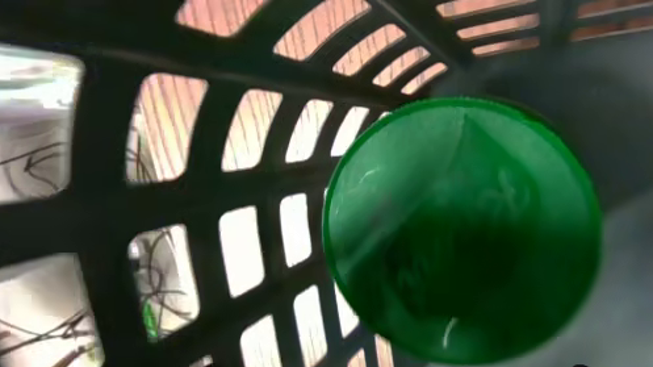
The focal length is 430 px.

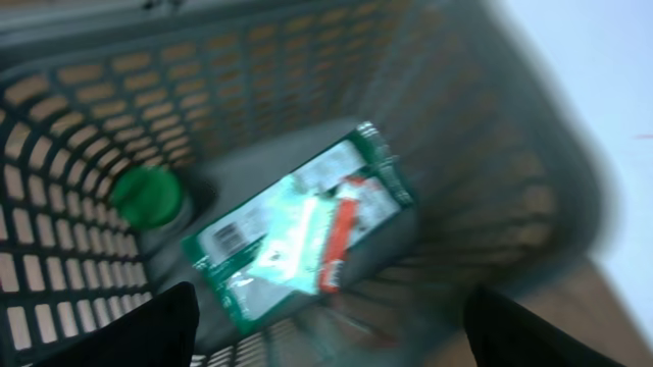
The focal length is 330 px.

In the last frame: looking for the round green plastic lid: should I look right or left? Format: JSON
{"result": "left"}
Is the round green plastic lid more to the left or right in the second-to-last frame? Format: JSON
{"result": "right"}
